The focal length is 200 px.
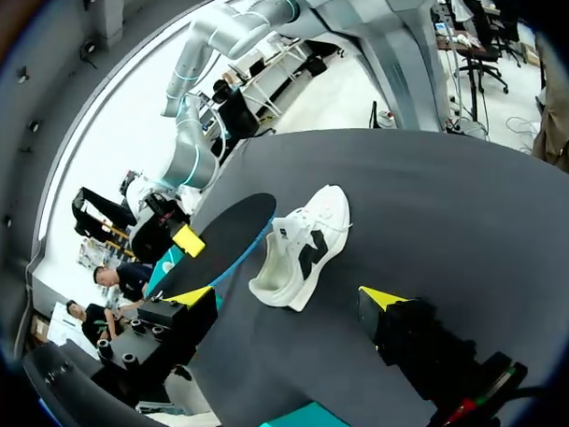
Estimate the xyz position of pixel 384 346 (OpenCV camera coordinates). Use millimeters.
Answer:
(42, 56, 62)

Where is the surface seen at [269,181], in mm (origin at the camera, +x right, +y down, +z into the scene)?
(-53, -113, 694)

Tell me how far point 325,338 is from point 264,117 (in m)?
3.637

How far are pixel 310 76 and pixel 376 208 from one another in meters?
3.923

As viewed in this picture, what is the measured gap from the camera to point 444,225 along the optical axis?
273 mm

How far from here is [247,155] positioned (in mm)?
945

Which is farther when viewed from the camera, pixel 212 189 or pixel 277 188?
pixel 212 189

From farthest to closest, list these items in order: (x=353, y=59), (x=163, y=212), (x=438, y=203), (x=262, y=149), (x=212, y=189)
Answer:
(x=353, y=59), (x=212, y=189), (x=262, y=149), (x=438, y=203), (x=163, y=212)

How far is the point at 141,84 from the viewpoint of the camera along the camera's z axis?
197.4 centimetres

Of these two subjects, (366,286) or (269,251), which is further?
(269,251)

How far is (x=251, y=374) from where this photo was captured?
0.357 metres

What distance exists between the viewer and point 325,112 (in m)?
2.143

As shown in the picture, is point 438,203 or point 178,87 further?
point 178,87

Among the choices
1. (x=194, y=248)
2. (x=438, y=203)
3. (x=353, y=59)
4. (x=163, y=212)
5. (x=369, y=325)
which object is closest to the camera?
(x=369, y=325)

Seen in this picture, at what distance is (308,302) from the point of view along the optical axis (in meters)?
0.382

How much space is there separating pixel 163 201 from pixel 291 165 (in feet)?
1.550

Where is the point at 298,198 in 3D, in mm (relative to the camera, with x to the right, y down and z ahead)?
(39, -42, 554)

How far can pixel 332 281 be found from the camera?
37.4cm

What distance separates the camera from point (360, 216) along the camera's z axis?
0.404 metres

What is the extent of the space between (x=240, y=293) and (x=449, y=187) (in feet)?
1.906

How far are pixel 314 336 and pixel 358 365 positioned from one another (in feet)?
0.361

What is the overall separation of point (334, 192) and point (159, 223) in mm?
343

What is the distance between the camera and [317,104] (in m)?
2.391
